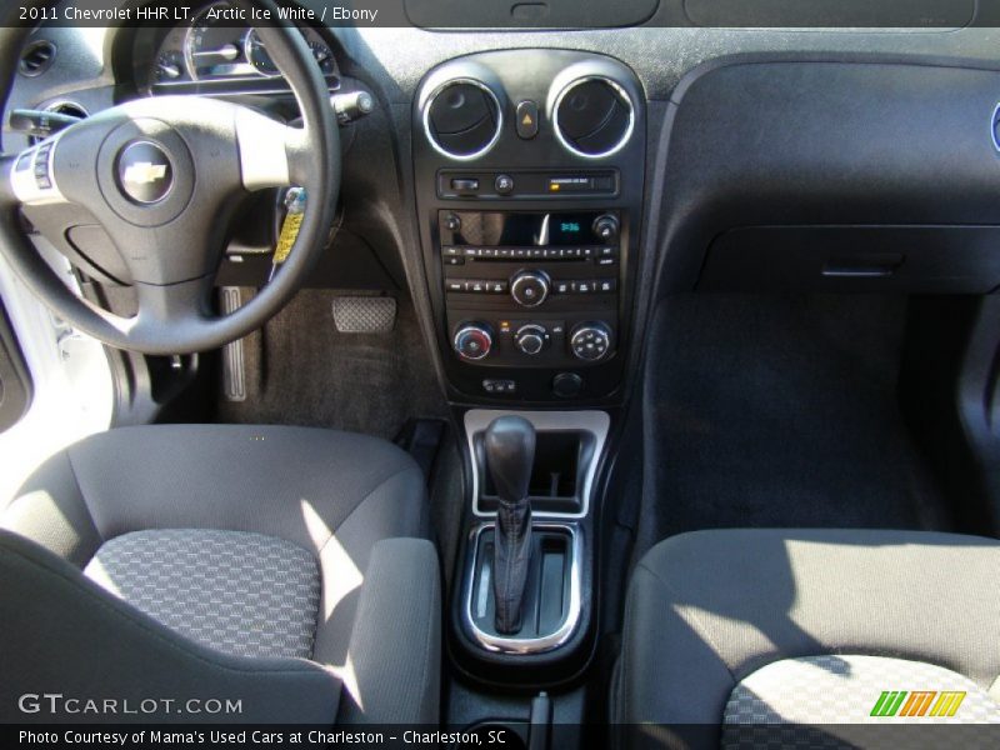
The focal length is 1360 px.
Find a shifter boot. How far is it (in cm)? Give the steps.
Location: (511, 563)
Opposite edges: (506, 634), (515, 503)
Size in pixels = √((515 − 506)² + (634 − 503)²) = 131 px
Physical size ≈ 12.3 cm
Distance = focal length × physical size / size in pixels = 1360 × 12.3 / 131 = 127.7 cm
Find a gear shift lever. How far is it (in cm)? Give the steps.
Location: (511, 514)
Opposite edges: (509, 631), (511, 416)
Size in pixels = √((511 − 509)² + (631 − 416)²) = 215 px
Physical size ≈ 19.8 cm
Distance = focal length × physical size / size in pixels = 1360 × 19.8 / 215 = 125.2 cm
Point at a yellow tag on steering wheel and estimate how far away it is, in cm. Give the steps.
Location: (290, 225)
Opposite edges: (279, 264), (300, 188)
Size in pixels = √((300 − 279)² + (264 − 188)²) = 79 px
Physical size ≈ 7.1 cm
Distance = focal length × physical size / size in pixels = 1360 × 7.1 / 79 = 122.2 cm
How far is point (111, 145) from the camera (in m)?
1.175
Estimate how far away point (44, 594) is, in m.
0.796
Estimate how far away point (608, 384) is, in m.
1.384
